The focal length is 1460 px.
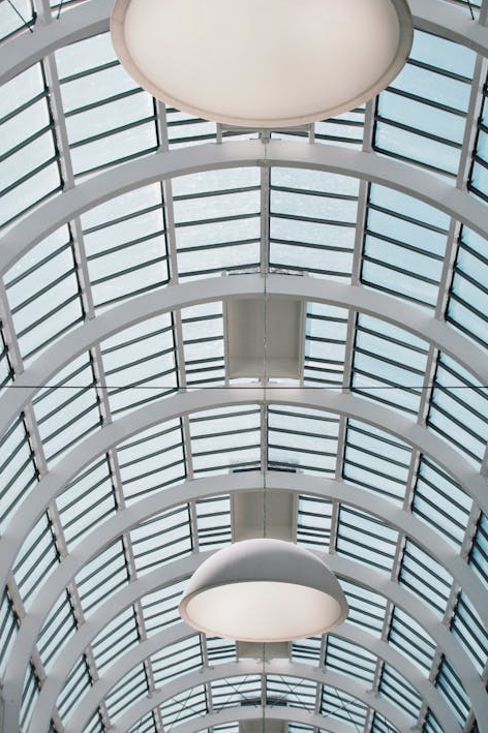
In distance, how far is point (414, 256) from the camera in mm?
40330

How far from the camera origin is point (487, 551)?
47.6 m

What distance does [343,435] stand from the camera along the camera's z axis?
50.6 m

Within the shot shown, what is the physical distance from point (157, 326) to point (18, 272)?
7.79 meters

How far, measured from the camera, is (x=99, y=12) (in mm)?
29927

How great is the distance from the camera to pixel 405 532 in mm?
48320

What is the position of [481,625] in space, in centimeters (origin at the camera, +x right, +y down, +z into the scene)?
(839, 918, 5178)

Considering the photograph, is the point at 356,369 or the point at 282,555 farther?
the point at 356,369

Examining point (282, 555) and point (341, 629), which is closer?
point (282, 555)

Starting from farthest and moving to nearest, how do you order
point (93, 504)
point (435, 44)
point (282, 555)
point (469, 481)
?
point (93, 504), point (469, 481), point (435, 44), point (282, 555)

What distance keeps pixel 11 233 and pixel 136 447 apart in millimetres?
17035

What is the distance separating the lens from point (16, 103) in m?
32.8

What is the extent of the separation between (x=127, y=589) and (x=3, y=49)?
2819 cm

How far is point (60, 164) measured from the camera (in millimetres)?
35776

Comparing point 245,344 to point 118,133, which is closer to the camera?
point 118,133

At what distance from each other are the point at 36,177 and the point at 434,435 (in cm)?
1531

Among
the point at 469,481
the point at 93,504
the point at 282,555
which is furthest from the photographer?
the point at 93,504

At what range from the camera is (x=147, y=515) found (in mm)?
48925

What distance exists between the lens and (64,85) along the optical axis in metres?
33.9

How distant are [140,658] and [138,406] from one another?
45.2 feet

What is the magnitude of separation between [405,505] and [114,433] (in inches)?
505

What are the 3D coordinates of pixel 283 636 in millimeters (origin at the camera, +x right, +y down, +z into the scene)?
(831, 5631, 30595)

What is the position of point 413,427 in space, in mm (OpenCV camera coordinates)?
(5107, 1843, 44203)
